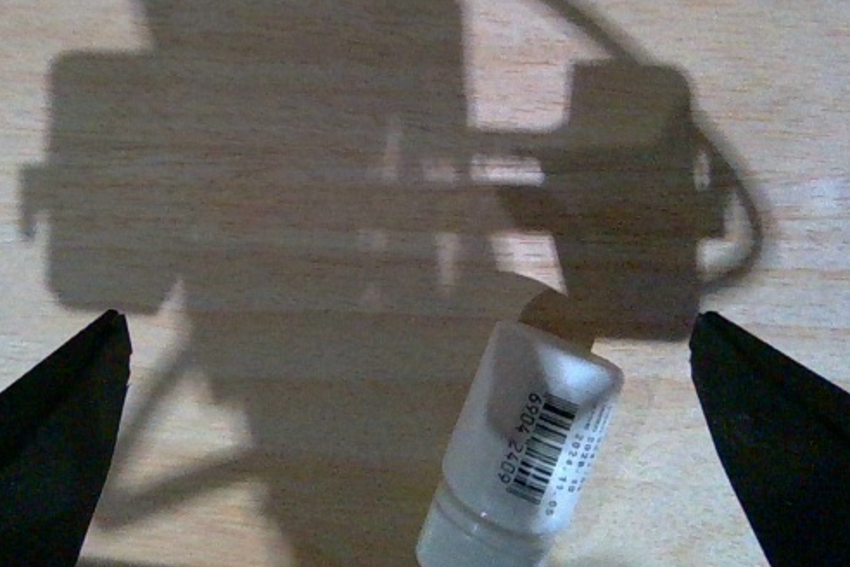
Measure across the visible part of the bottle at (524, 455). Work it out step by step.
Physical span ≈ 2.4 cm
Edge pixels: (455, 428), (585, 479)
Apparent span = √((585 − 455)² + (479 − 428)²) = 140 px
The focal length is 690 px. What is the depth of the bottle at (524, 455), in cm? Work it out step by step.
Distance = focal length × physical span / apparent span = 690 × 2.4 / 140 = 11.8 cm
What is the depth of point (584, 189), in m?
0.146
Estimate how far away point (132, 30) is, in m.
0.161
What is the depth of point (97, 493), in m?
0.090
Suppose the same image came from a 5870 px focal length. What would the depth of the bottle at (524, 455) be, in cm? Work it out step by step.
Distance = focal length × physical span / apparent span = 5870 × 2.4 / 140 = 100.6 cm
